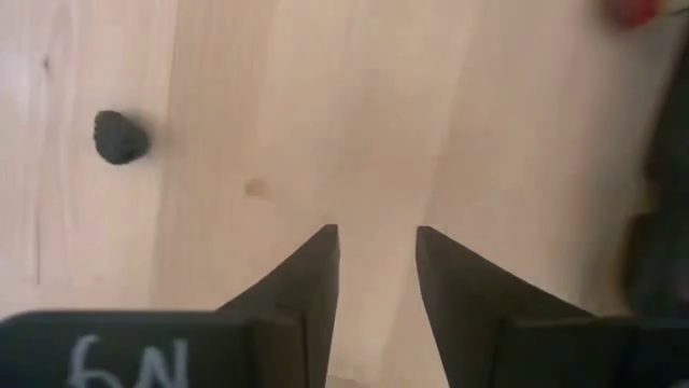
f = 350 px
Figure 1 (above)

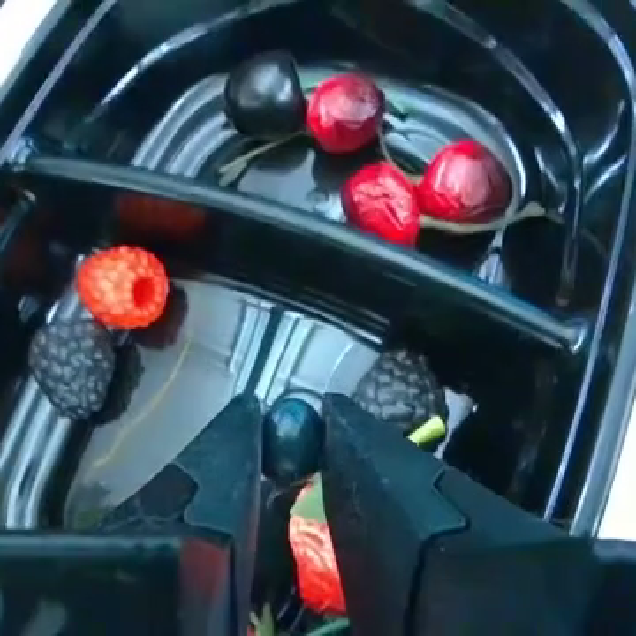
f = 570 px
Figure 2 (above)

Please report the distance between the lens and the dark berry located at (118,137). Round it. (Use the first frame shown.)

around 17 centimetres

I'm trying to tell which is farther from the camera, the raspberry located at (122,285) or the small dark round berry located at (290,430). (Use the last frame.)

the raspberry

